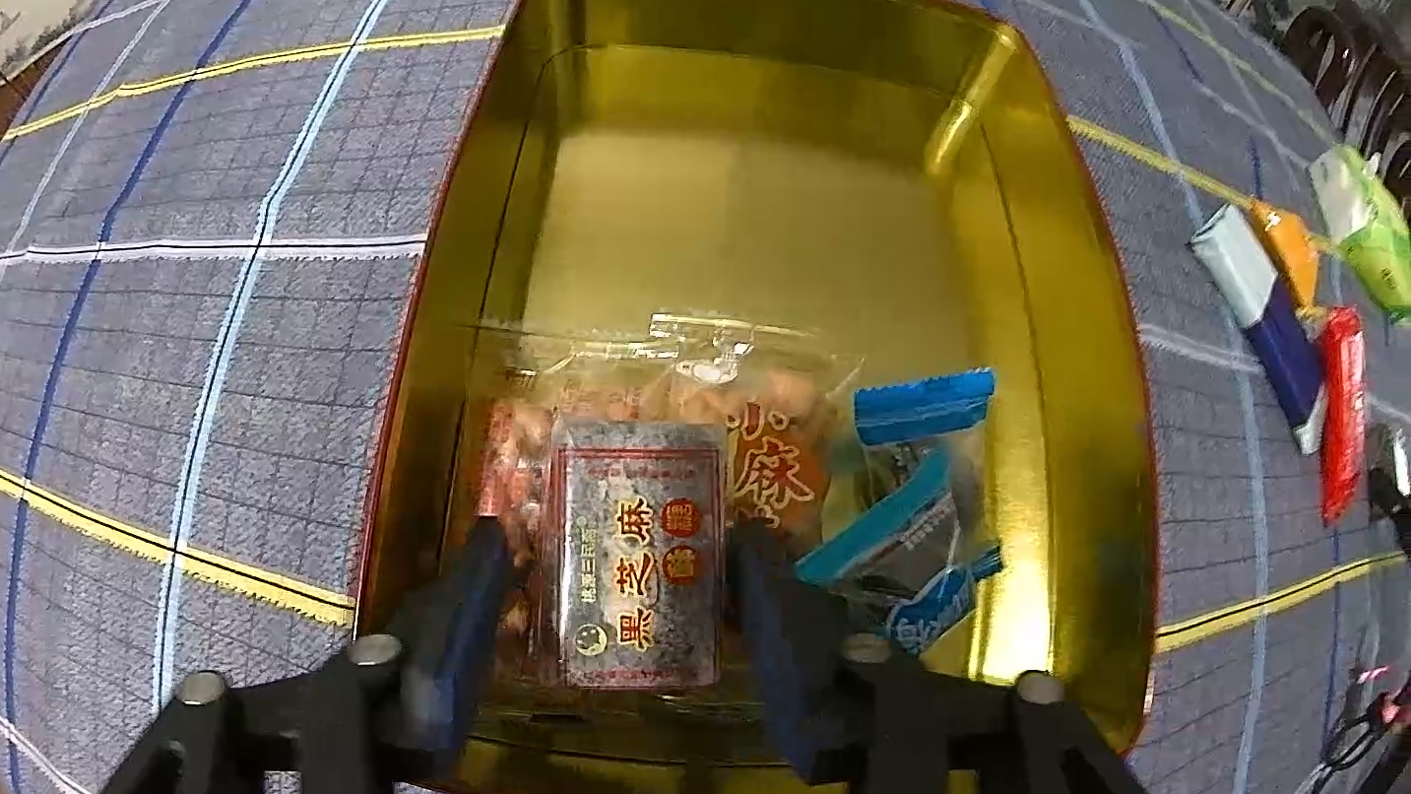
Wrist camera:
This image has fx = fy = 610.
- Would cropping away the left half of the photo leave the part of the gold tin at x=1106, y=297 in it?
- yes
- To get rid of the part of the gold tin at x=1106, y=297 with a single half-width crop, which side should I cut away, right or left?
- right
